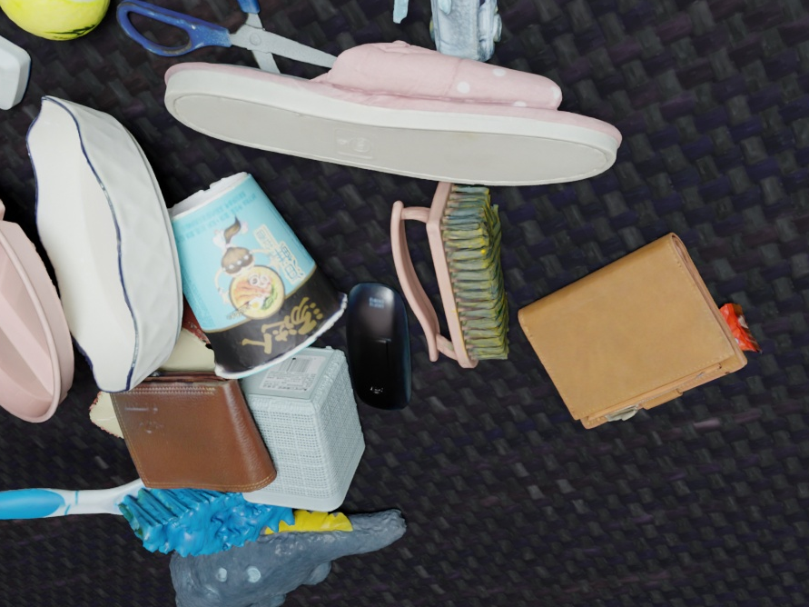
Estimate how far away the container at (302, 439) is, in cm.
69.9
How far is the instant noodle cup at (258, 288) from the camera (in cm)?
60.2
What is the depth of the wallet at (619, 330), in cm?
59.3
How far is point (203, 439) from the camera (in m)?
0.64
